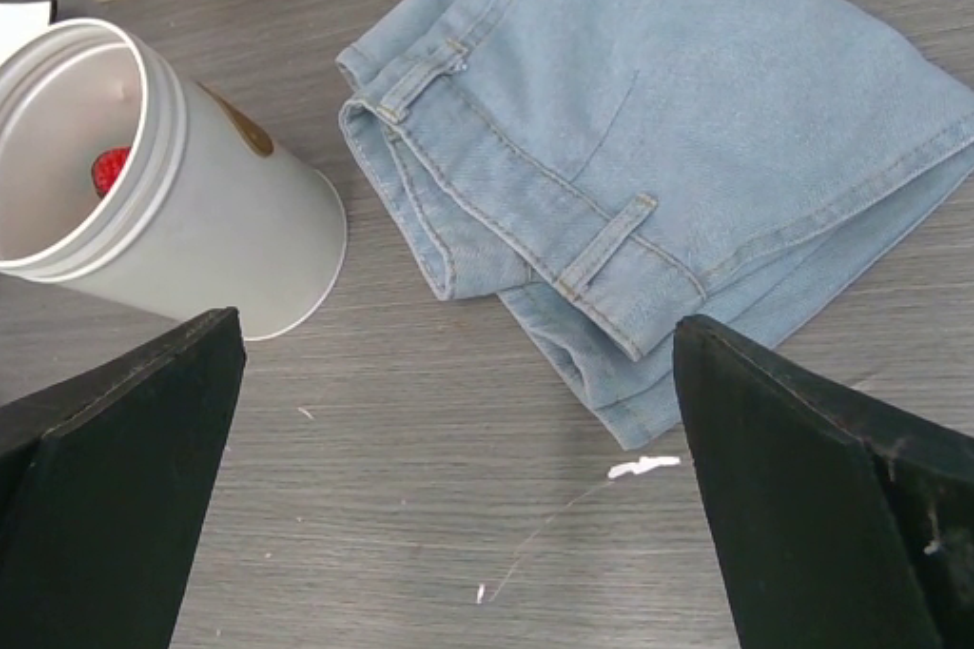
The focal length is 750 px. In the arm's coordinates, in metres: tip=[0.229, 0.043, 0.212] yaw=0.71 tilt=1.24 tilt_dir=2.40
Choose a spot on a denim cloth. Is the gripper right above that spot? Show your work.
Denim cloth: at (621, 126)
Where the gripper would land: (602, 421)
Gap right in the image ≈ 0.015 m
Gap up in the image ≈ 0.137 m
Image right, in the arm's axes = (cos(yaw), sin(yaw)) = (cos(0.71), sin(0.71)) = (0.758, 0.652)
Image up, in the arm's axes = (-sin(yaw), cos(yaw)) = (-0.652, 0.758)
Move = gap right × image right + gap up × image up = 0.015 × (0.758, 0.652) + 0.137 × (-0.652, 0.758) = (-0.078, 0.114) m
New position = tip + move = (0.229, 0.043) + (-0.078, 0.114) = (0.151, 0.157) m
Length of the move = √((-0.078)² + 0.114²) = 0.138 m
Lined up (within 0.02 m)? 0.138 ≥ 0.02, so no
